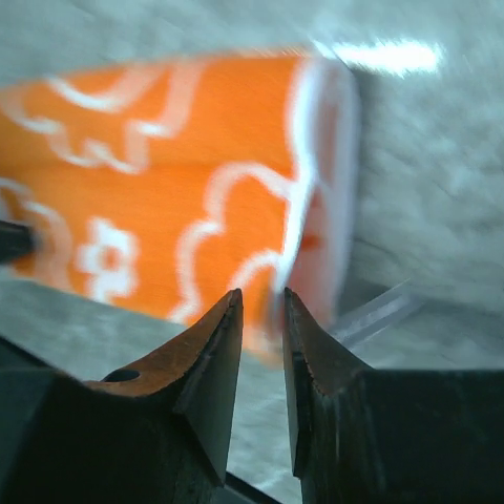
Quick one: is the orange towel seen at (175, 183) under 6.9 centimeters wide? No
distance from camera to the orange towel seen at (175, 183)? About 19.0 centimeters
